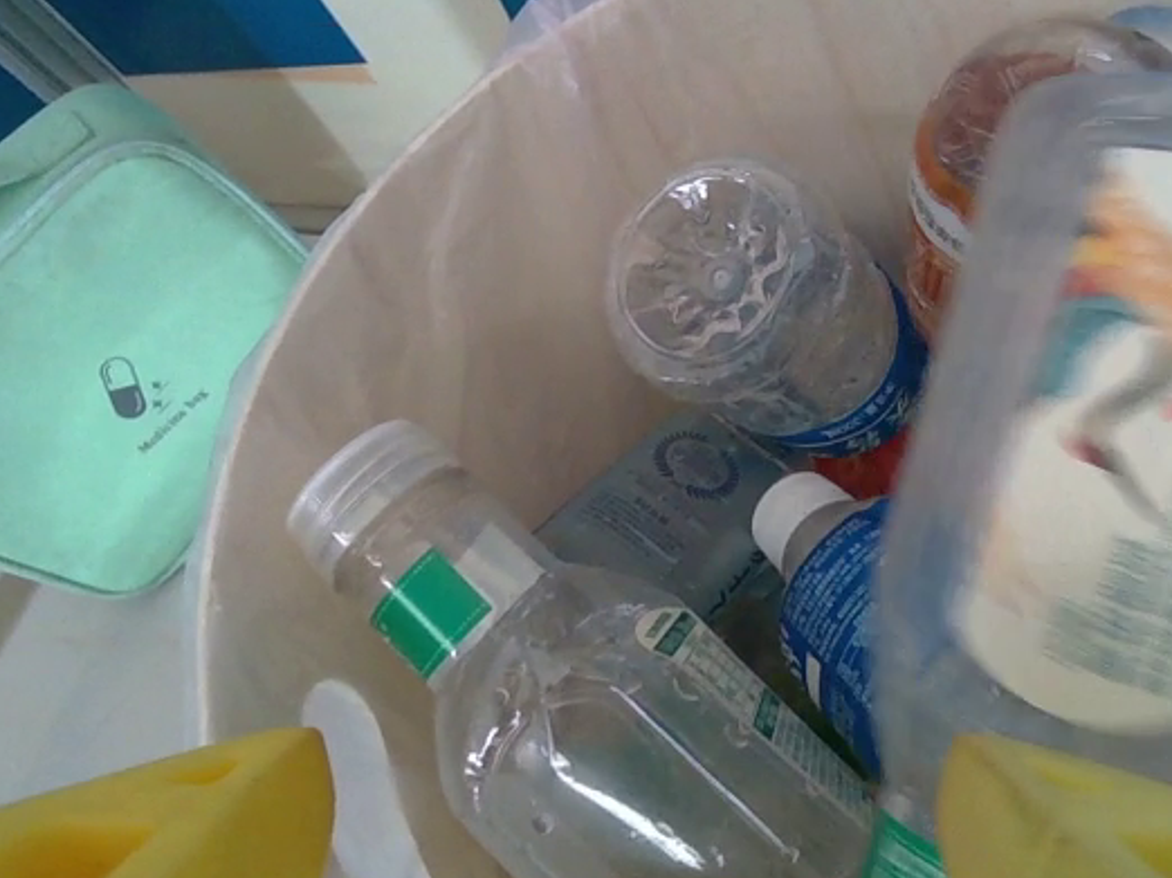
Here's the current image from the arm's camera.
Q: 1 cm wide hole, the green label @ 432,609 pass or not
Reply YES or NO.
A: NO
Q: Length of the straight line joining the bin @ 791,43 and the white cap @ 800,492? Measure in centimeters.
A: approximately 12.1 cm
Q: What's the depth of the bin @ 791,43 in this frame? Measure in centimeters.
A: approximately 22.5 cm
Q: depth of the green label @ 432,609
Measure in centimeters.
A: approximately 18.6 cm
